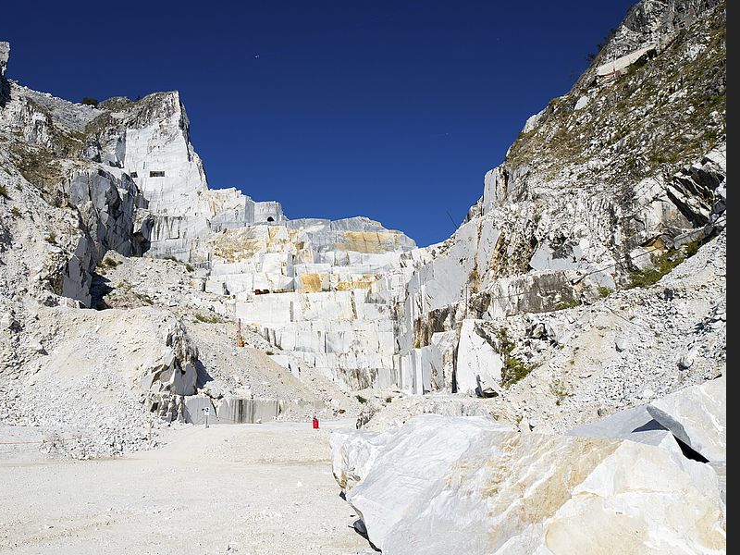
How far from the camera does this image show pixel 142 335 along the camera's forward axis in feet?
87.8

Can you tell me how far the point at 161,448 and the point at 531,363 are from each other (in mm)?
11961

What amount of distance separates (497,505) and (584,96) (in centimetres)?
3934

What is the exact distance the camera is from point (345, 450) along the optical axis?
8.25 metres

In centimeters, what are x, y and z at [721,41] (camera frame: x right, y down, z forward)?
(1860, -1252, 3193)

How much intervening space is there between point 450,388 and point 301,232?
43.7 m

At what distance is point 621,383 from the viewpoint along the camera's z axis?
49.1 feet

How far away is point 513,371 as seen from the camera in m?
19.8

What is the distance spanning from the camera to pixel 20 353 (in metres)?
25.0

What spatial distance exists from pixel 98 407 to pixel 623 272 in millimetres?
21004

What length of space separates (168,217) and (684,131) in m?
53.3

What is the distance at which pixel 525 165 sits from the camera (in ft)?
119

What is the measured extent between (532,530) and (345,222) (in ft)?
211

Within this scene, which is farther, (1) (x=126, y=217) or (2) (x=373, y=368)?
(1) (x=126, y=217)

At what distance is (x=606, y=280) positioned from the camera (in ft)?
80.0

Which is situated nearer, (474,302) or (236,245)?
(474,302)

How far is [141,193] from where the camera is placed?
70206 millimetres

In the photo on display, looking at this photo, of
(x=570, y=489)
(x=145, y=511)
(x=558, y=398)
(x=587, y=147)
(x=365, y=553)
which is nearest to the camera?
(x=570, y=489)

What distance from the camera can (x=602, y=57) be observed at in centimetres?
4364

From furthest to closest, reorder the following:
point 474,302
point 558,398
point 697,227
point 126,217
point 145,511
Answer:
point 126,217 > point 474,302 > point 697,227 > point 558,398 > point 145,511

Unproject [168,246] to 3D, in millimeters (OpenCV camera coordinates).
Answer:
(-21217, -3266, 64331)

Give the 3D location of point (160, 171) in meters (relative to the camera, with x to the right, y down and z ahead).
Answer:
(-25.20, -12.74, 73.38)

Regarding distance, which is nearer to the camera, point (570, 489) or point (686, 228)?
point (570, 489)
